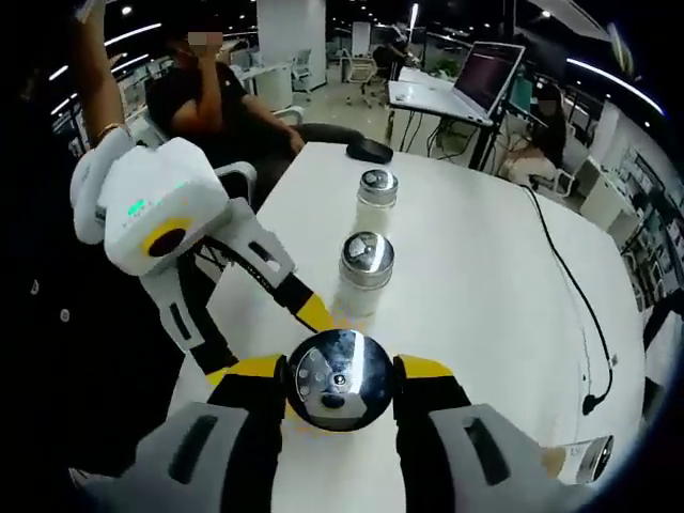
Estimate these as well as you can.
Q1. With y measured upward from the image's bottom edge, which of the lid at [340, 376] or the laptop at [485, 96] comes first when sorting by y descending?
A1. the laptop

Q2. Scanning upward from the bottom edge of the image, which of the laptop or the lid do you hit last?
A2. the laptop

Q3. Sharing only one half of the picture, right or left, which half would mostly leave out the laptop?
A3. left

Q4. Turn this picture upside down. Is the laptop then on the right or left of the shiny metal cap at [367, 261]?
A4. left

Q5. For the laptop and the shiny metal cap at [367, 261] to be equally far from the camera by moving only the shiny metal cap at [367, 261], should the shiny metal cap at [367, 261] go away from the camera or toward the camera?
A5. away from the camera

